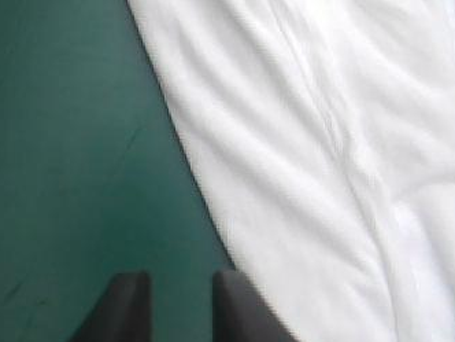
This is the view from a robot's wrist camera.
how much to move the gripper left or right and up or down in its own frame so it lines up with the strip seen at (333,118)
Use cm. 7.3 centimetres right, 2.4 centimetres down
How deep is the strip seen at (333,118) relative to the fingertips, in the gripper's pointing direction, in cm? approximately 18.6 centimetres
